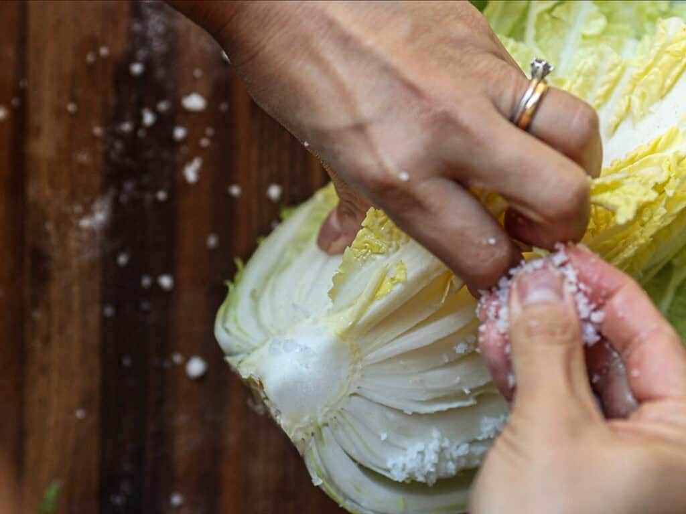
1. In this picture, how far from the camera is the gold ring at (532, 94)?
33.9 centimetres
2. Let me know the length of the gold ring at (532, 94).
2.3 centimetres
